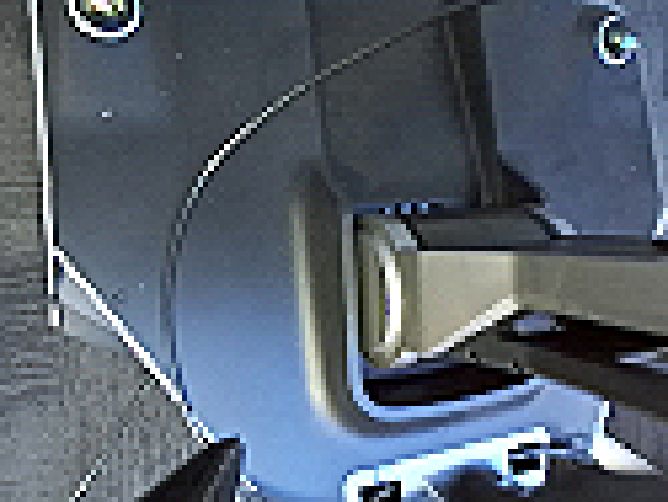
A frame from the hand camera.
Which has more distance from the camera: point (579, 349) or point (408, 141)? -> point (408, 141)
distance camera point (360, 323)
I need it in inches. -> 15.6 in
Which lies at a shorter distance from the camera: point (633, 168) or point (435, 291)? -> point (435, 291)
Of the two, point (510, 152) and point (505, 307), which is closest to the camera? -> point (505, 307)
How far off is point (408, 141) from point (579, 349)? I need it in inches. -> 11.6 in
